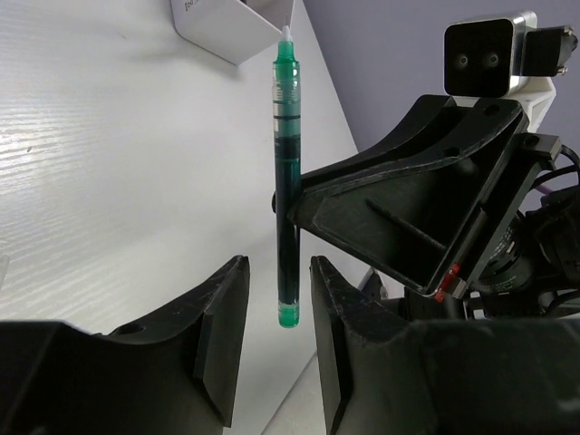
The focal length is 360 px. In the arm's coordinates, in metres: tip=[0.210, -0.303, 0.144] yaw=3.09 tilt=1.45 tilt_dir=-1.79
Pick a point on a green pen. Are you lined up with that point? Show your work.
Green pen: pixel (286, 67)
Going straight down, the gripper lands at: (278, 261)
Error right in the picture ~ -0.043 m (as if seen from straight overhead; perspective puts the point's pixel right of the landing spot)
Error up in the picture ~ 0.047 m
Picture right, in the arm's axes = (cos(yaw), sin(yaw)) = (cos(3.09), sin(3.09)) = (-0.999, 0.052)
Picture up, in the arm's axes = (-sin(yaw), cos(yaw)) = (-0.052, -0.999)
Move = error right * picture right + error up * picture up = -0.043 * (-0.999, 0.052) + 0.047 * (-0.052, -0.999) = (0.041, -0.049) m
New position = tip + move = (0.210, -0.303) + (0.041, -0.049) = (0.251, -0.352) m
Length of the move = sqrt(0.041**2 + (-0.049)**2) = 0.064 m
Lined up (within 0.02 m)? 0.064 >= 0.02, so no
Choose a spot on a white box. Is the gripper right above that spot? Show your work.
White box: pixel (232, 29)
Going straight down, the gripper lands at: (278, 261)
Error right in the picture ~ 0.030 m (as if seen from straight overhead; perspective puts the point's pixel left of the landing spot)
Error up in the picture ~ 0.265 m
Picture right, in the arm's axes = (cos(yaw), sin(yaw)) = (cos(3.09), sin(3.09)) = (-0.999, 0.052)
Picture up, in the arm's axes = (-sin(yaw), cos(yaw)) = (-0.052, -0.999)
Move = error right * picture right + error up * picture up = 0.030 * (-0.999, 0.052) + 0.265 * (-0.052, -0.999) = (-0.044, -0.263) m
New position = tip + move = (0.210, -0.303) + (-0.044, -0.263) = (0.166, -0.566) m
Length of the move = sqrt((-0.044)**2 + (-0.263)**2) = 0.267 m
Lined up (within 0.02 m)? 0.267 >= 0.02, so no
